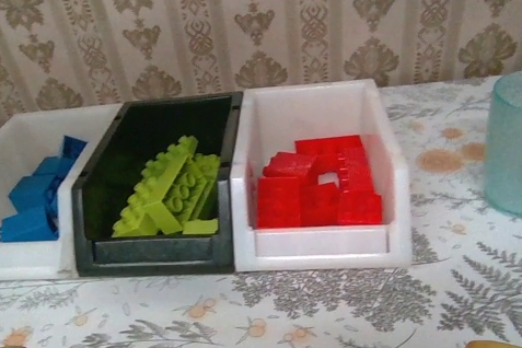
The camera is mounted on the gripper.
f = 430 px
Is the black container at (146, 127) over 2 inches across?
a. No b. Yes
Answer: b. Yes
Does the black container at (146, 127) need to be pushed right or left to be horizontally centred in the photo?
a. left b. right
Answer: b. right
